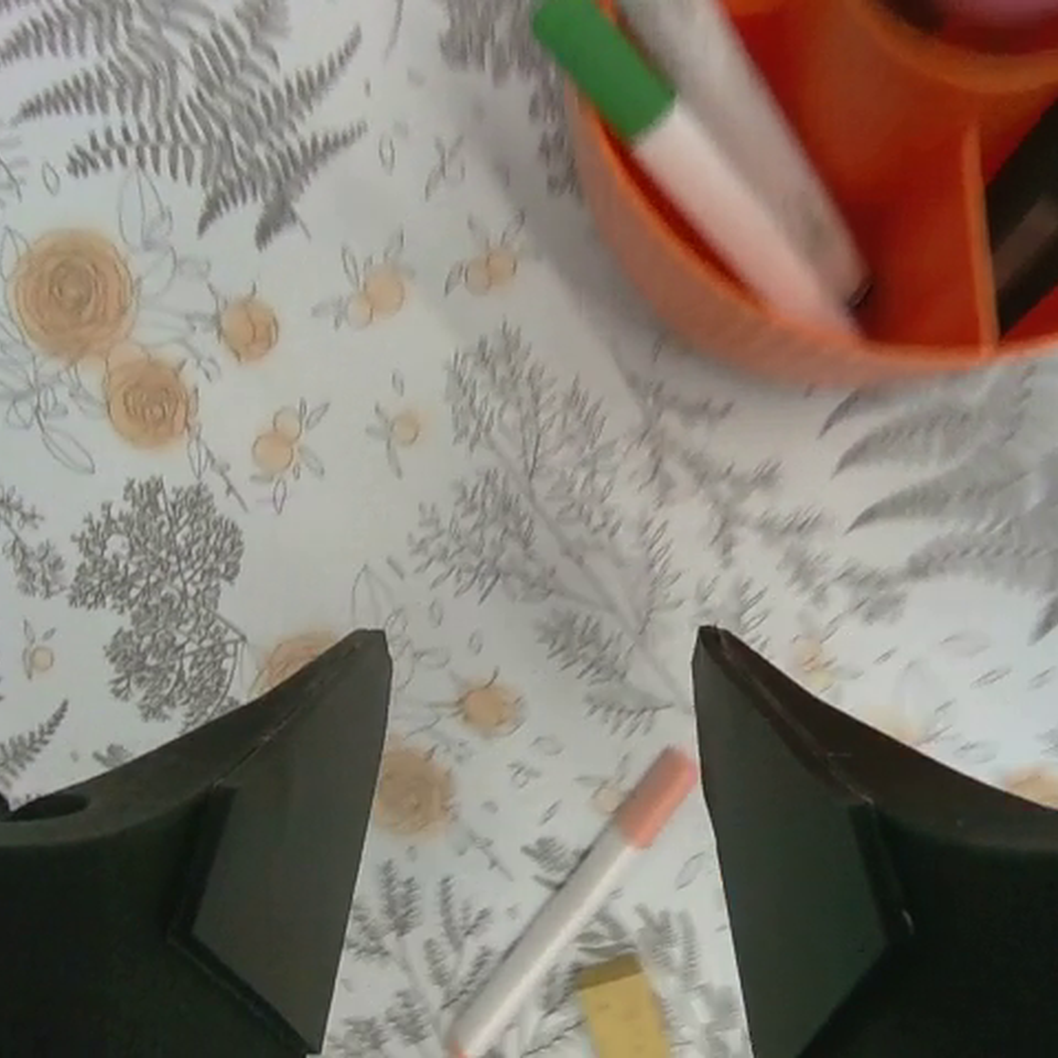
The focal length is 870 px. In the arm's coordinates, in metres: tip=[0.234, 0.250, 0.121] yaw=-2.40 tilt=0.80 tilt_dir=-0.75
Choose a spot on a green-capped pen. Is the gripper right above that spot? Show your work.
Green-capped pen: at (688, 153)
Spot straight below the gripper: (577, 570)
Gap right in the picture ≈ 0.026 m
Gap up in the picture ≈ 0.092 m
Picture right, in the arm's axes = (cos(yaw), sin(yaw)) = (cos(-2.40), sin(-2.40)) = (-0.737, -0.675)
Picture up, in the arm's axes = (-sin(yaw), cos(yaw)) = (0.675, -0.737)
Move = gap right × picture right + gap up × picture up = 0.026 × (-0.737, -0.675) + 0.092 × (0.675, -0.737) = (0.043, -0.085) m
New position = tip + move = (0.234, 0.250) + (0.043, -0.085) = (0.277, 0.165) m
Distance to move = √(0.043² + (-0.085)²) = 0.095 m
Lined up (within 0.02 m)? 0.095 ≥ 0.02, so no
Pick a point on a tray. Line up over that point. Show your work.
Tray: at (724, 287)
Spot straight below the gripper: (577, 570)
Gap right in the picture ≈ 0.033 m
Gap up in the picture ≈ 0.066 m
Picture right, in the arm's axes = (cos(yaw), sin(yaw)) = (cos(-2.40), sin(-2.40)) = (-0.737, -0.675)
Picture up, in the arm's axes = (-sin(yaw), cos(yaw)) = (0.675, -0.737)
Move = gap right × picture right + gap up × picture up = 0.033 × (-0.737, -0.675) + 0.066 × (0.675, -0.737) = (0.020, -0.071) m
New position = tip + move = (0.234, 0.250) + (0.020, -0.071) = (0.254, 0.179) m
Distance to move = √(0.020² + (-0.071)²) = 0.074 m
Lined up before the move (within 0.02 m)? 0.074 ≥ 0.02, so no
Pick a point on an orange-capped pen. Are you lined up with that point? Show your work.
Orange-capped pen: at (567, 918)
Spot straight below the gripper: (577, 570)
Gap right in the picture ≈ -0.003 m
Gap up in the picture ≈ -0.113 m
Picture right, in the arm's axes = (cos(yaw), sin(yaw)) = (cos(-2.40), sin(-2.40)) = (-0.737, -0.675)
Picture up, in the arm's axes = (-sin(yaw), cos(yaw)) = (0.675, -0.737)
Move = gap right × picture right + gap up × picture up = -0.003 × (-0.737, -0.675) + (-0.113) × (0.675, -0.737) = (-0.074, 0.085) m
New position = tip + move = (0.234, 0.250) + (-0.074, 0.085) = (0.160, 0.335) m
Distance to move = √((-0.074)² + 0.085²) = 0.113 m
Lined up (within 0.02 m)? 0.113 ≥ 0.02, so no
